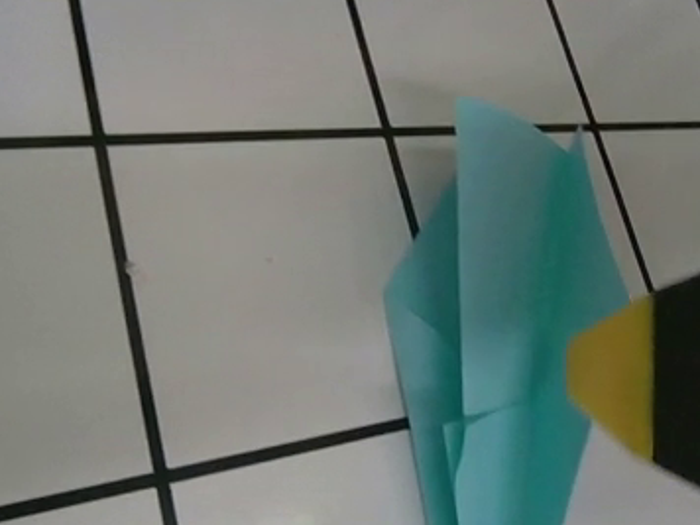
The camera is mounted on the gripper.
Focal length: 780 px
What is the depth value of pixel x=97, y=97? In mm, please. 236 millimeters.
What is the depth value of pixel x=634, y=280? In mm, please. 305 millimeters.
What is the depth value of pixel x=516, y=404? In mm, please. 239 millimeters.
What is the depth value of pixel x=571, y=36? In mm, please. 338 millimeters.
What is the depth value of pixel x=331, y=394? In mm, please. 235 millimeters.
What is the depth value of pixel x=109, y=268? In mm, please. 219 millimeters.
How far into the scene is pixel x=411, y=290, counting from the camera? In mm, please. 258 millimeters.
